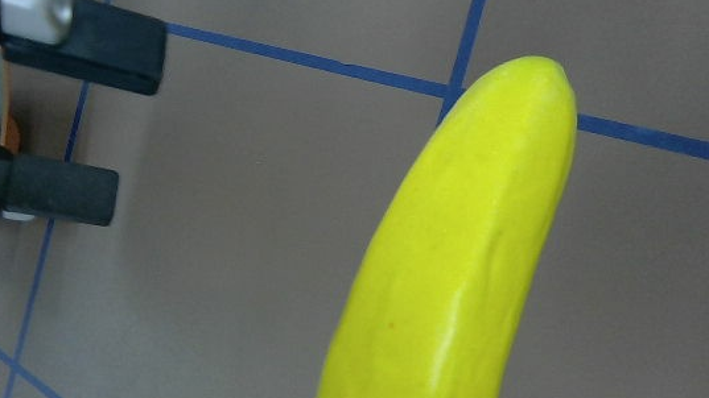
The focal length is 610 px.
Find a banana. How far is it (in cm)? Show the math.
Position in the image: (425, 334)
Edges: (363, 262), (522, 307)
Size in the image = √((522 − 363)² + (307 − 262)²) = 165 px
True size ≈ 3.5 cm
Depth = focal length × true size / size in the image = 610 × 3.5 / 165 = 12.9 cm
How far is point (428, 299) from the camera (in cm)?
12.1
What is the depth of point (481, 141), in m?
0.139
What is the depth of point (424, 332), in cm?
11.8
